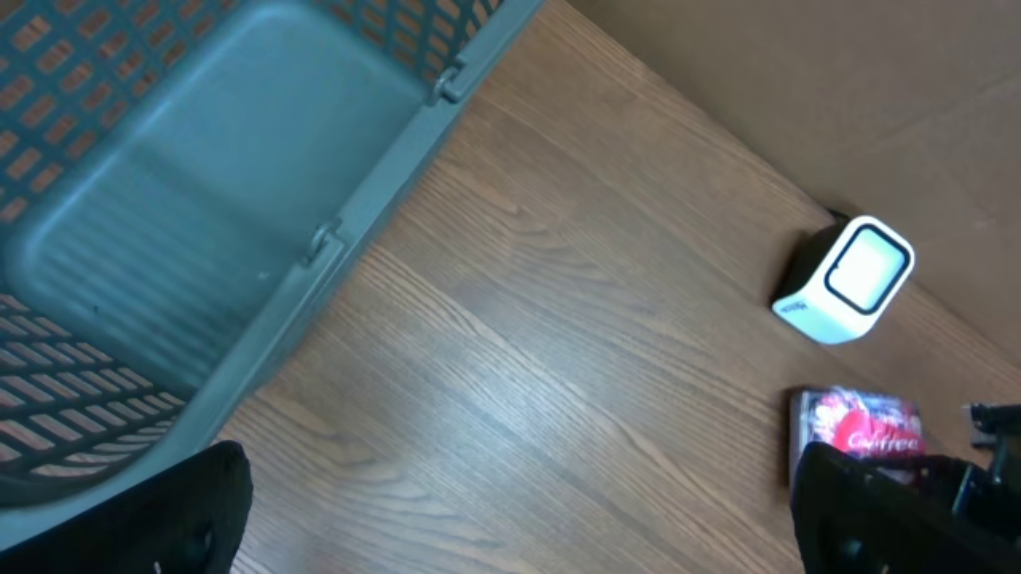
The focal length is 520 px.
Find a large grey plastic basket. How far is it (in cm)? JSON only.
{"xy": [257, 112], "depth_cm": 49.6}
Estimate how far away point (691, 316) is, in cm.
57.9
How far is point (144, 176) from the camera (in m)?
0.461
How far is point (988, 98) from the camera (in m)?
0.459
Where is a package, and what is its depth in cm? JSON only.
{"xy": [867, 423], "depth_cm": 54.3}
